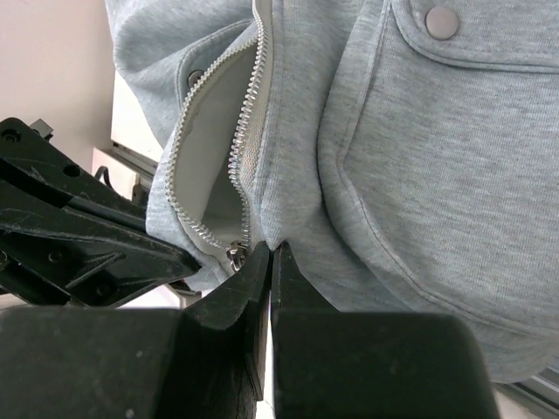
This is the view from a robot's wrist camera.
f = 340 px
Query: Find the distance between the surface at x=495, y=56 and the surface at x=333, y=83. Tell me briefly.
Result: Straight line: 0.083 meters.
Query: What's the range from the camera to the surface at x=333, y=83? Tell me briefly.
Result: The camera is 0.191 meters from the surface at x=333, y=83.
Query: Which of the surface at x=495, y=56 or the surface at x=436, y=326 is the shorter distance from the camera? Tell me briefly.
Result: That's the surface at x=436, y=326.
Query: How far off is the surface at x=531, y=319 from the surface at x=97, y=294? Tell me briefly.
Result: roughly 0.225 meters
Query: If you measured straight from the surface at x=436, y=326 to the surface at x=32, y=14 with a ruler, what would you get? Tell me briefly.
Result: Best guess: 0.700 meters.
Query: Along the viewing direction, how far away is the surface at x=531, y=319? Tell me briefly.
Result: Somewhere near 0.166 meters.
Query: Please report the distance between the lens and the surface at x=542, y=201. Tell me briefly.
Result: Depth: 0.168 meters.
